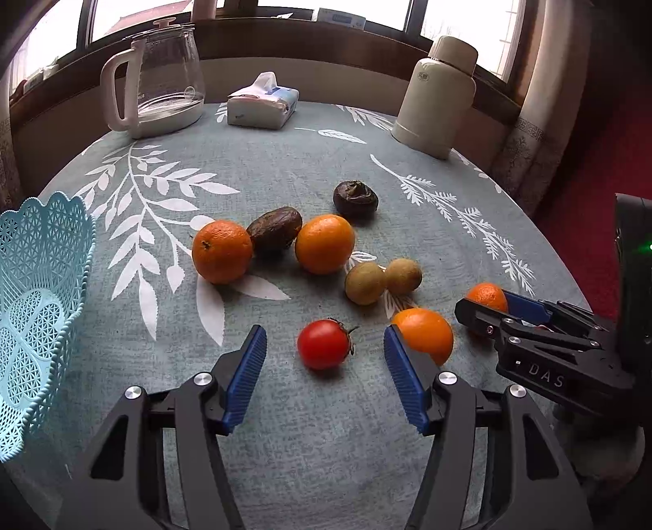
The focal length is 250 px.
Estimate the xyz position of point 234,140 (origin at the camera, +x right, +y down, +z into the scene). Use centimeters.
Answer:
(-11.7, -16.8, 28.6)

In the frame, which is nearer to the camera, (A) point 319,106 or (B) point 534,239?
(B) point 534,239

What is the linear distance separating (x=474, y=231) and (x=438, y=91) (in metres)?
0.266

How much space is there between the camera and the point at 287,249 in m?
0.185

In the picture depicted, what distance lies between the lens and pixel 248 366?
0.293ft

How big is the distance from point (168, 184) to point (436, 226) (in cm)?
28.1

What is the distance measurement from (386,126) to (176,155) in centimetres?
41.1

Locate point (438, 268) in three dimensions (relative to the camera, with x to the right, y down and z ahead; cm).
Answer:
(10.0, 0.1, 20.2)

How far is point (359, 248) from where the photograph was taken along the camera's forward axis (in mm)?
200

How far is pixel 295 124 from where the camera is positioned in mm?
371

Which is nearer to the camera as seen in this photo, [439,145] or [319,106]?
[439,145]

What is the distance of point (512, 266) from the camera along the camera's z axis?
0.227 meters

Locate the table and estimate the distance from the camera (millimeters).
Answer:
(285,449), 96 millimeters

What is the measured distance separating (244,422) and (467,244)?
254 millimetres

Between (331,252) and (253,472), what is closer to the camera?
(253,472)

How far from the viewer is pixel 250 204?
212 millimetres

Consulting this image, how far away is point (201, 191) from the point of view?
0.211 meters

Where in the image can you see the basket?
(36, 293)

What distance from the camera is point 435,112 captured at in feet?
1.138

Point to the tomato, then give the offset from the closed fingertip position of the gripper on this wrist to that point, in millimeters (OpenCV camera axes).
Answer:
[324, 344], offset (1, 3, -11)
